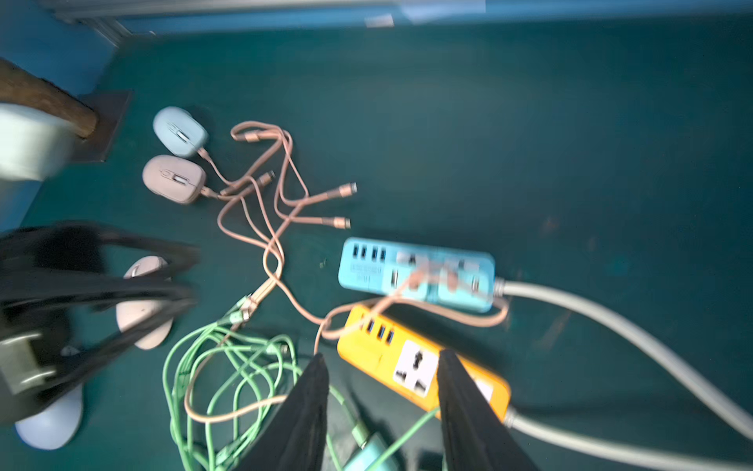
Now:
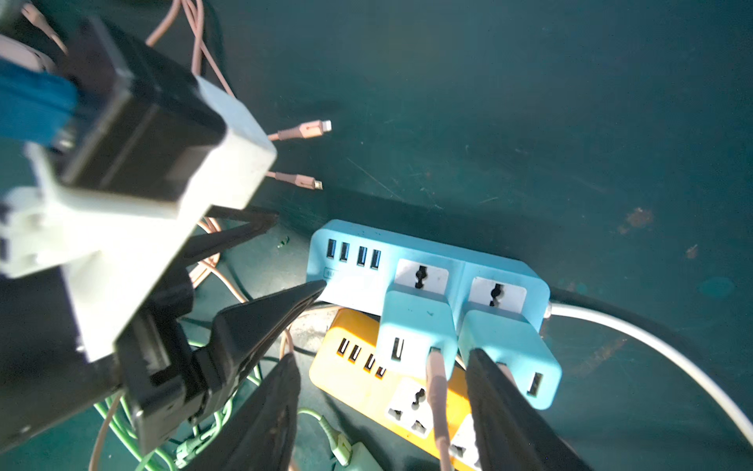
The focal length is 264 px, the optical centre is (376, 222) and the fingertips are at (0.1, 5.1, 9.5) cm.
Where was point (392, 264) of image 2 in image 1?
[392, 255]
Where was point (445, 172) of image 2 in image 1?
[428, 215]
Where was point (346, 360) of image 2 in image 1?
[364, 332]
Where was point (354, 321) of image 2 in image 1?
[369, 305]
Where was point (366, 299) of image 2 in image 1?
[377, 282]
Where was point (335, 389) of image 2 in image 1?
[356, 358]
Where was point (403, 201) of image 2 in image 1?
[401, 230]
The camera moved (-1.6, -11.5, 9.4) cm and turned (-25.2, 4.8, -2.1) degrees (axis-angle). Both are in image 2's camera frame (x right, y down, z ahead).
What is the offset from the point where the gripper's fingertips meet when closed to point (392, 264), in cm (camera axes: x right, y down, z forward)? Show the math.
Same point in image 1: (392, 255)
Lens distortion: small
Without the rotation = (392, 255) rotated by (25.2, -4.8, 2.1) degrees = (371, 136)
Parallax in y = 136 − 264 = -128 px
Pixels from centre = 136 − 222 = -86 px
Depth = (focal length × move down − pixels from centre × move ahead) / parallax = (264 × (-11.5) − (-86) × 9.4) / (-128) = (-3036 − (-808.4)) / (-128) = -2227.6 / (-128) = 17.4 cm
Right of the camera ≈ 1.1 cm
Down from the camera ≈ 2.6 cm
Offset = (right, down, depth) − fingertips = (1.1, 2.6, 17.4) − (0.1, 5.1, 9.5) = (1.0, -2.5, 7.9) cm
Would closing now pinch that exact spot? no
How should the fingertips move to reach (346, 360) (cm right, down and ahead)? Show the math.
Same point in image 1: (364, 332)
Lens distortion: small
Without the rotation = (364, 332) rotated by (25.2, -4.8, 2.1) degrees = (341, 210)
Parallax in y = 210 − 360 = -150 px
Pixels from centre = 210 − 222 = -12 px
Depth = (focal length × move down − pixels from centre × move ahead) / parallax = (264 × (-11.5) − (-12) × 9.4) / (-150) = (-3036 − (-112.8)) / (-150) = -2923.2 / (-150) = 19.5 cm
Right of the camera ≈ -2.2 cm
Down from the camera ≈ 9.5 cm
Offset = (right, down, depth) − fingertips = (-2.2, 9.5, 19.5) − (0.1, 5.1, 9.5) = (-2.3, 4.4, 10.0) cm
Would closing now pinch that exact spot? no
